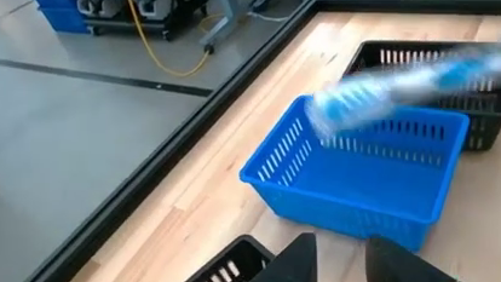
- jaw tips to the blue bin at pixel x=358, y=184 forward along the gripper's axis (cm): 23.1
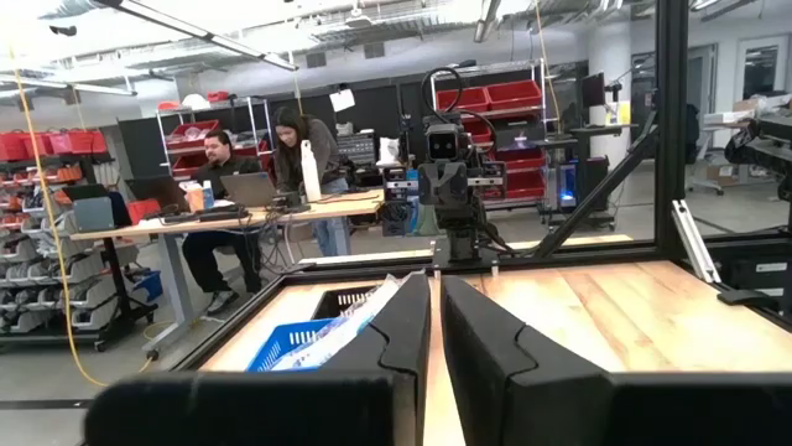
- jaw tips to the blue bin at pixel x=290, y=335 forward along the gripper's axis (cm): 32.0
